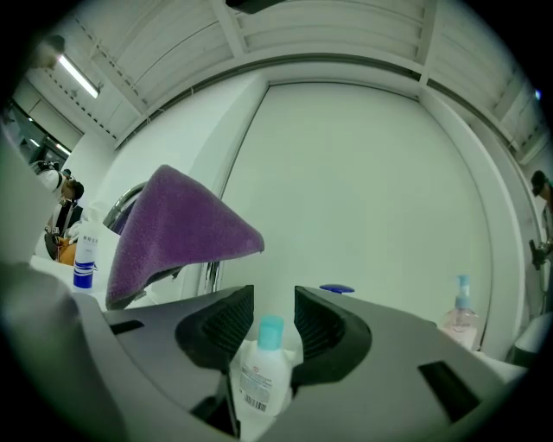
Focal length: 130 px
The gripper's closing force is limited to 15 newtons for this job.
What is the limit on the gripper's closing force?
The closing force is limited to 15 newtons.
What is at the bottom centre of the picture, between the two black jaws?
It is a white bottle with a turquoise cap.
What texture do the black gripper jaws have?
Ridged, with parallel grooves
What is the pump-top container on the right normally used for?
It is normally used for dispensing a liquid such as hand soap.
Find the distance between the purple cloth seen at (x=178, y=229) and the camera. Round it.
The camera is 10 centimeters from the purple cloth seen at (x=178, y=229).
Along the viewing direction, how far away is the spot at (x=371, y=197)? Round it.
Roughly 41 centimeters.
